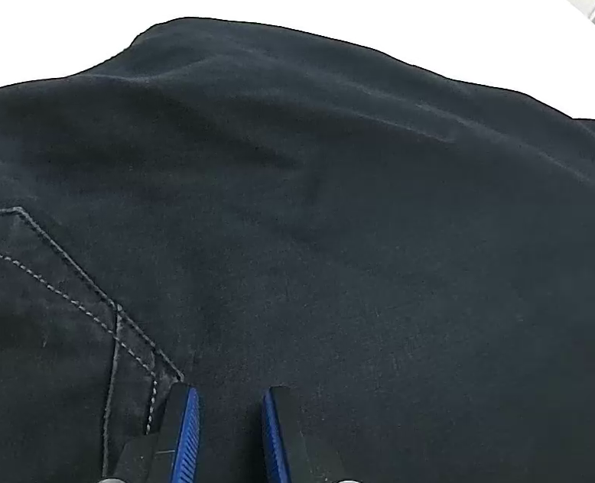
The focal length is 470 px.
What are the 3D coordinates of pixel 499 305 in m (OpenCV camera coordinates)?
(0.073, 0.021, 0.159)

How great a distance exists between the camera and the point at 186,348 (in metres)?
0.118

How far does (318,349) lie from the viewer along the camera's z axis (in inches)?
5.05

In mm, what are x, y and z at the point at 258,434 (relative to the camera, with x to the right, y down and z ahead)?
(-9, 48, 112)

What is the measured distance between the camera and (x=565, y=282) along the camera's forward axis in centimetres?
17.7

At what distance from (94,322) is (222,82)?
9.7 cm

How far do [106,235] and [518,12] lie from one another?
2.619 ft

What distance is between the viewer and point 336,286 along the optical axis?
0.141 m

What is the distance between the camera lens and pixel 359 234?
15.5cm

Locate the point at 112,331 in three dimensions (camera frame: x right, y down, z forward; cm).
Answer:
(-4.7, 2.3, 11.4)

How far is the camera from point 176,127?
15.2 centimetres

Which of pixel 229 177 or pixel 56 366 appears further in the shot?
pixel 229 177

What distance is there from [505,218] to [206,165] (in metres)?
0.121

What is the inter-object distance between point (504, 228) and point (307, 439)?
0.130m

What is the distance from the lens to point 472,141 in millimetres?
199

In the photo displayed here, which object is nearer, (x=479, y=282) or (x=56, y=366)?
(x=56, y=366)

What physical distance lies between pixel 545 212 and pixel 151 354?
0.575ft

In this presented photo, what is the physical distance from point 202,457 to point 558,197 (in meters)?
0.193

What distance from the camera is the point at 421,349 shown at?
13.8cm

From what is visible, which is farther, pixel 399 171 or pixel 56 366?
pixel 399 171

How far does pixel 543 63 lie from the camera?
536 mm
